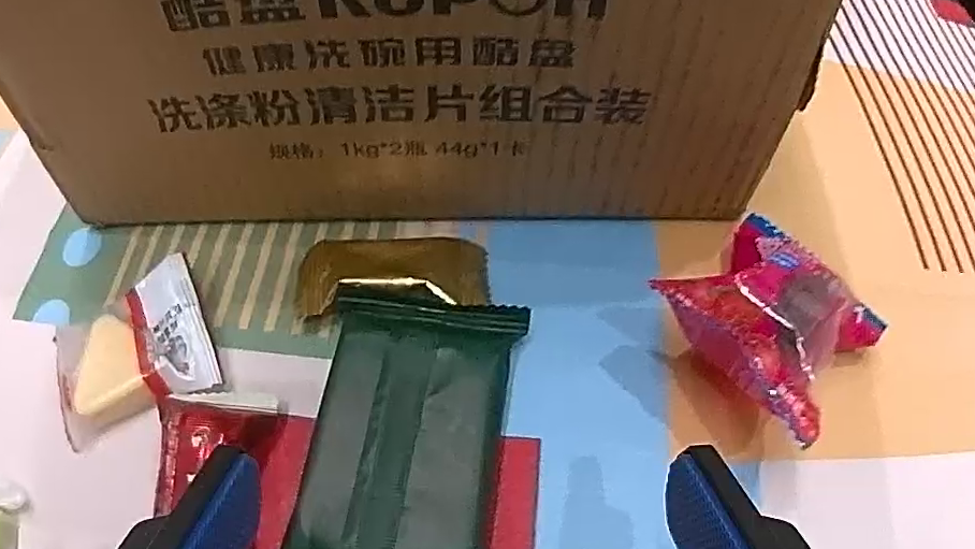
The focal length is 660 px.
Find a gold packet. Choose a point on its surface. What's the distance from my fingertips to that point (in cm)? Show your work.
Where the fingertips would meet: at (469, 453), depth ≈ 12.9 cm
Gold packet: at (391, 268), depth ≈ 18.9 cm
Ahead = object depth - fingertip depth = 18.9 - 12.9 = 6.0 cm
Right of the fingertips ≈ -2.2 cm
Down from the fingertips ≈ -3.7 cm
Total distance = √(ahead² + right² + down²) = √(6.0² + (-2.2)² + (-3.7)²) = 7.4 cm
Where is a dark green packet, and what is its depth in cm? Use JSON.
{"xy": [407, 450], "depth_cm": 16.0}
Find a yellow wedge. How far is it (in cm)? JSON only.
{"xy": [124, 355], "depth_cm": 17.3}
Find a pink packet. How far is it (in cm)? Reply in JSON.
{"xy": [772, 327], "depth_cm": 14.9}
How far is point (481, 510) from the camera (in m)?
0.15
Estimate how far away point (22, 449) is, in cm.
16.7
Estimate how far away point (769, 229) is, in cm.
19.1
